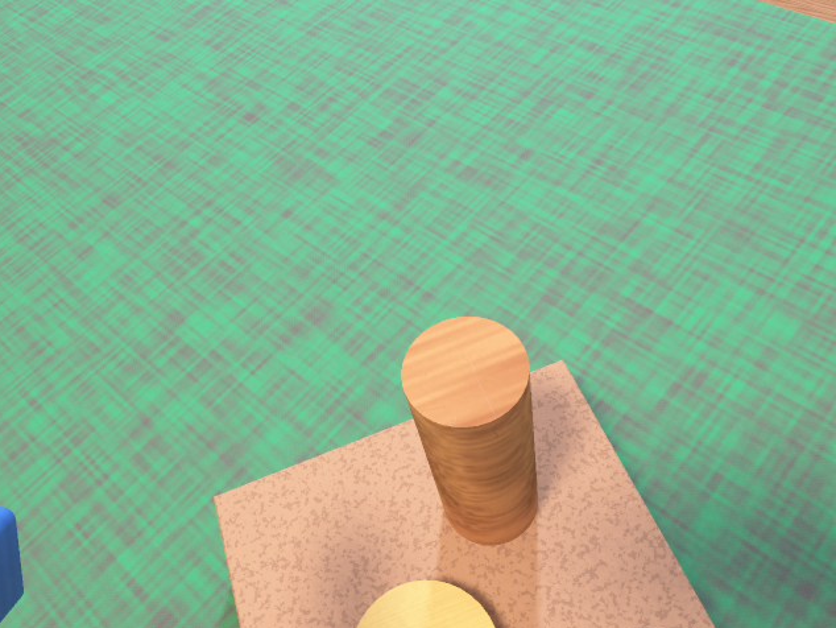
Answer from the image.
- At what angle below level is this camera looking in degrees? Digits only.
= 54
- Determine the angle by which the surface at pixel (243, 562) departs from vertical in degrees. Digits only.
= 90
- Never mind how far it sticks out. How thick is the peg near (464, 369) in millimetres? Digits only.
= 21
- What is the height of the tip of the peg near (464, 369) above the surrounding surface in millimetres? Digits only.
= 58
